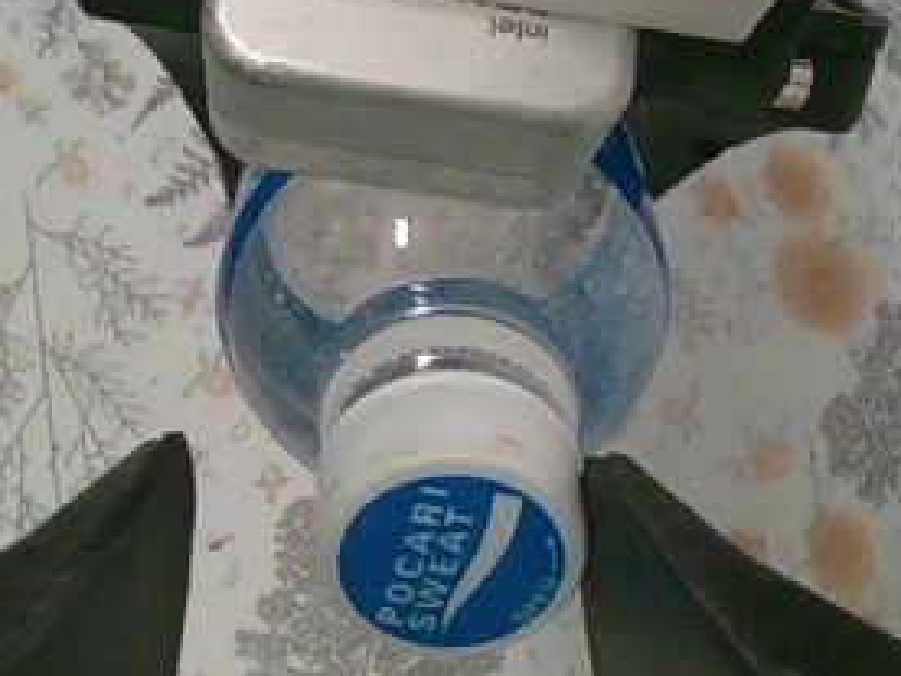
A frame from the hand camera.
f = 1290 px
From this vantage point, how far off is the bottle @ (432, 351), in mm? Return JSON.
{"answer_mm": 149}
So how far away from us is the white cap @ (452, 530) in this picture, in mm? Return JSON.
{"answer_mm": 137}
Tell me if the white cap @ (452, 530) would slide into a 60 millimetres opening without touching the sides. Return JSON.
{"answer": true}
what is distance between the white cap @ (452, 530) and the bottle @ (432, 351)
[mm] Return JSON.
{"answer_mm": 22}
